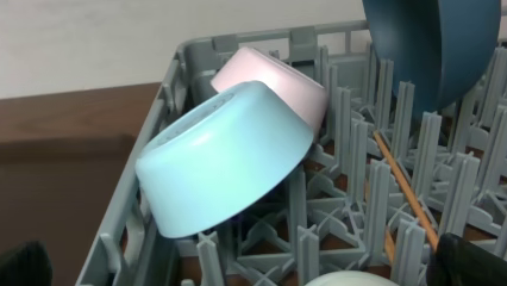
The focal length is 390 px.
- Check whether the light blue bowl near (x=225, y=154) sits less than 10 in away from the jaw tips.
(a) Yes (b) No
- (a)
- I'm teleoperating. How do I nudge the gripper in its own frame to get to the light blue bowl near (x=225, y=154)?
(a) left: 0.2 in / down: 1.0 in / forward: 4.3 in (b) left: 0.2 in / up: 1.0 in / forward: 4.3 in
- (a)
